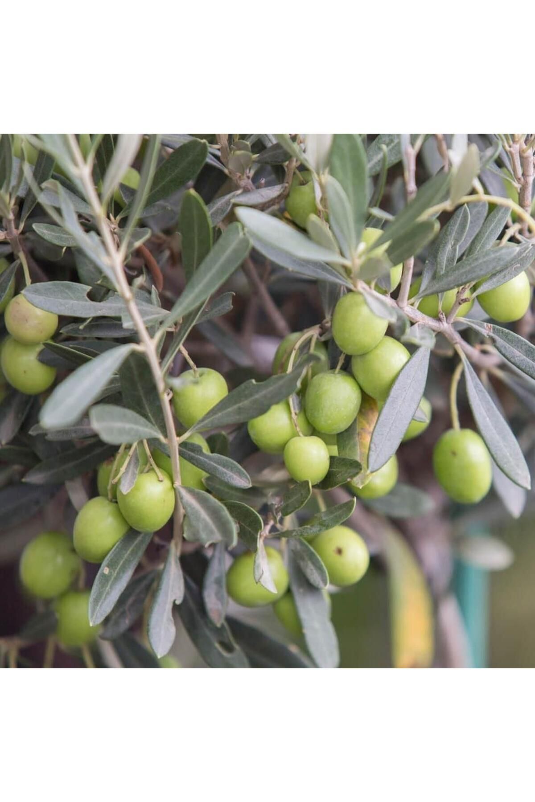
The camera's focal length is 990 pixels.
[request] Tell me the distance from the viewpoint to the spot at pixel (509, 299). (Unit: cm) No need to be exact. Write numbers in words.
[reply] twenty-nine centimetres
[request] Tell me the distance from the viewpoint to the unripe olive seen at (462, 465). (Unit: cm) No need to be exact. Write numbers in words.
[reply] thirty-three centimetres
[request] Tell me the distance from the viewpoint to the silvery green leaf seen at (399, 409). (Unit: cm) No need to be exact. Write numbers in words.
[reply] twenty-seven centimetres
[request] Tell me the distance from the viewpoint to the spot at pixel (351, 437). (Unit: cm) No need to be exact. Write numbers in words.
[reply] twenty-nine centimetres
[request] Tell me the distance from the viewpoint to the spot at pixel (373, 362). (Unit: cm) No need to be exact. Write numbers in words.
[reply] twenty-eight centimetres
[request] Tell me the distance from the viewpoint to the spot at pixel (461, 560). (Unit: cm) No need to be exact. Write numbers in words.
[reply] forty-seven centimetres
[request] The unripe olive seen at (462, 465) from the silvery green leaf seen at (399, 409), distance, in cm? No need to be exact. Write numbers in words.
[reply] seven centimetres
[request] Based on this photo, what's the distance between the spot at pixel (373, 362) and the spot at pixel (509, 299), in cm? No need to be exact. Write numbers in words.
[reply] five centimetres
